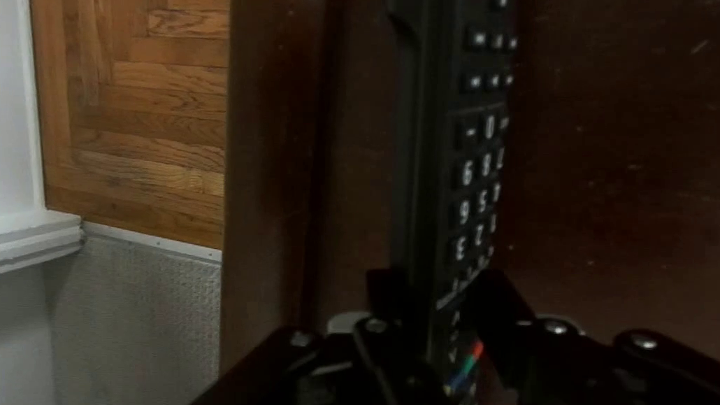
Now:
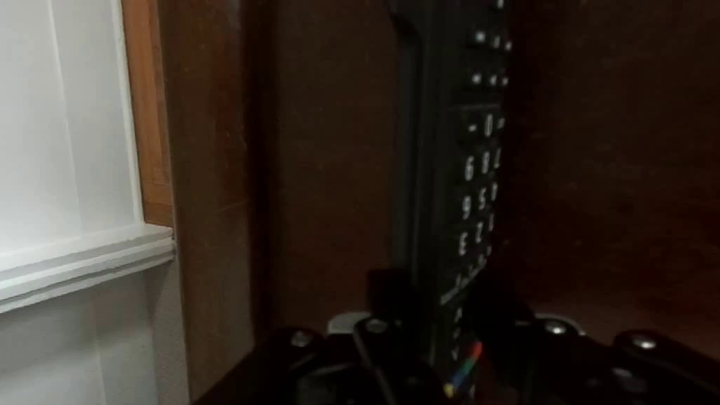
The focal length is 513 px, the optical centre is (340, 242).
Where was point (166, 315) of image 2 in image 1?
[70, 310]
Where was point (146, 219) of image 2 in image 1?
[48, 205]
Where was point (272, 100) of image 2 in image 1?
[339, 106]
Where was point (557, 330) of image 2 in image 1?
on the gripper
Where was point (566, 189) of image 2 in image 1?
[660, 217]
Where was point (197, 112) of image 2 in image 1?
[268, 115]
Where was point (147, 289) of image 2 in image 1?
[46, 282]
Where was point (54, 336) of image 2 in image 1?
out of view
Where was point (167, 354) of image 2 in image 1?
[69, 353]
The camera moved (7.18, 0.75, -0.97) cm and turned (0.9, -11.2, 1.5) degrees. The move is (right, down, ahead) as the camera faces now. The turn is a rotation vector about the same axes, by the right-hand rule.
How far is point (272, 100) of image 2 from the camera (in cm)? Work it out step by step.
In image 1: (339, 106)
Lens distortion: small
Corrected for the turn = (339, 106) rotated by (-0.9, 11.2, -1.5) degrees = (437, 111)
Disparity in x = 437 - 272 = 165 px
Pixels from centre = 437 - 340 = 97 px
Depth = (focal length · move right - pixels from centre · move ahead) / disparity = (513 · 7.18 - 97 · (-0.97)) / 165 = (3683.34 - (-94.09)) / 165 = 3777.43 / 165 = 22.9 cm
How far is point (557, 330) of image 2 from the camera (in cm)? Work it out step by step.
In image 1: it moves with the camera, so can't triangulate
Estimated depth ≈ 12.6 cm
